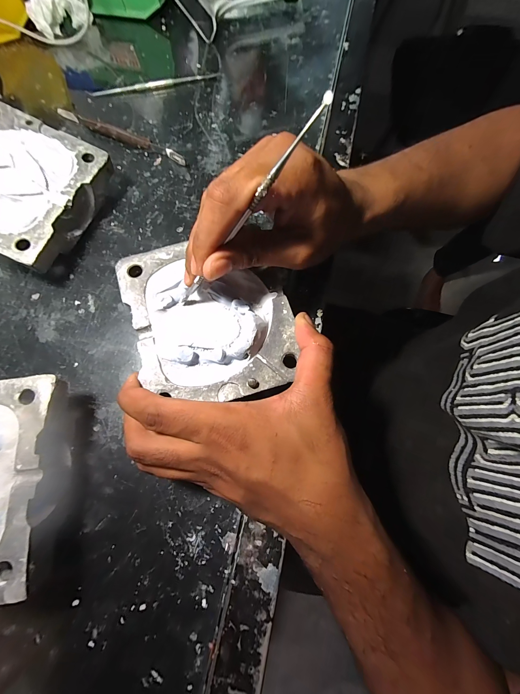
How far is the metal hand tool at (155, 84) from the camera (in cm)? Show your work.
Edge pixels: (87, 93), (219, 76)
Physical span across the view ≈ 16.1 cm
Span in pixels = √((219 - 87)² + (93 - 76)²) = 133 px
Focal length ≈ 260 px
Depth = focal length × physical span / span in pixels = 260 × 16.1 / 133 = 31.5 cm
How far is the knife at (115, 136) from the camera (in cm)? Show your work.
Edge pixels: (57, 112), (186, 160)
Physical span across the view ≈ 15.2 cm
Span in pixels = √((186 - 57)² + (160 - 112)²) = 138 px
Depth = focal length × physical span / span in pixels = 260 × 15.2 / 138 = 28.6 cm
